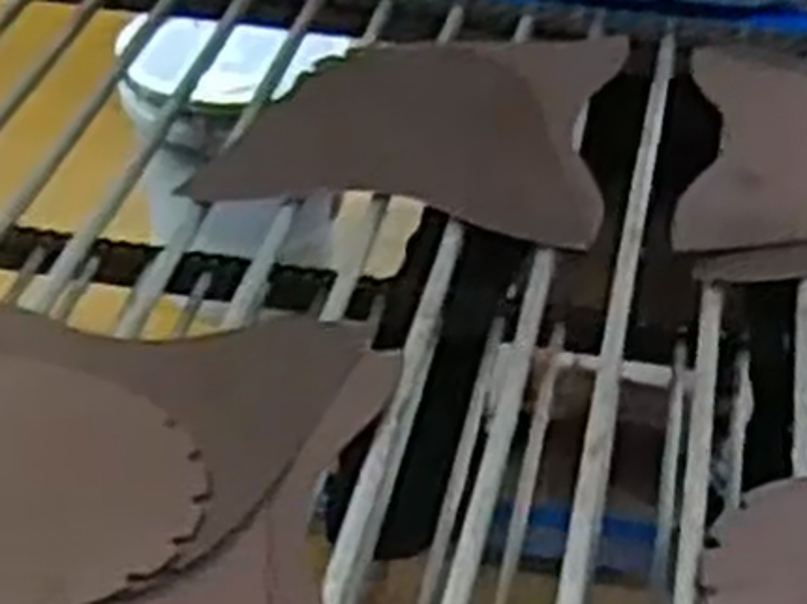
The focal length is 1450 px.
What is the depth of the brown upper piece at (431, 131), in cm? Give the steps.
Edges: (191, 176), (600, 229)
Real size ≈ 30.0 cm
Size in pixels = √((600 − 191)² + (229 − 176)²) = 412 px
Distance = focal length × real size / size in pixels = 1450 × 30.0 / 412 = 105.6 cm
